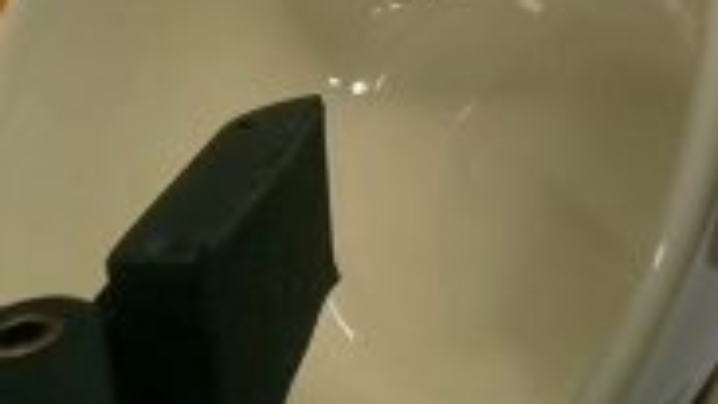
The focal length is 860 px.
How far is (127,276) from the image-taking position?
0.073m

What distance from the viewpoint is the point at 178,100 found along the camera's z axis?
160 millimetres

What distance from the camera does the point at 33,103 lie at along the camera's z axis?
0.480 ft

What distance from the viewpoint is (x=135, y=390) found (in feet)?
0.249

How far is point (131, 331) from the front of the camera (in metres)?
0.074

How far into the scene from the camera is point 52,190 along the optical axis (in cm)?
14.4

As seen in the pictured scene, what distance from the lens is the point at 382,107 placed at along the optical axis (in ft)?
0.569

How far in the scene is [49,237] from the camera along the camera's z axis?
0.468 feet
